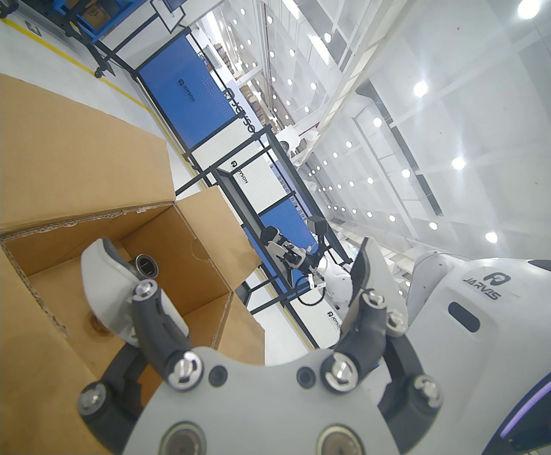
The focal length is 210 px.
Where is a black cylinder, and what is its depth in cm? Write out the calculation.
Location: (147, 265)
Edges: (136, 256), (156, 276)
Span in the image = sqrt((156 - 136)**2 + (276 - 256)**2) = 28 px
Real span ~ 5.4 cm
Depth = focal length * real span / span in the image = 210 * 5.4 / 28 = 40.5 cm
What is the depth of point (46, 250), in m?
0.226
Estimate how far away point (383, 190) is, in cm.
637.4
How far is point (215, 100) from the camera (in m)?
2.877
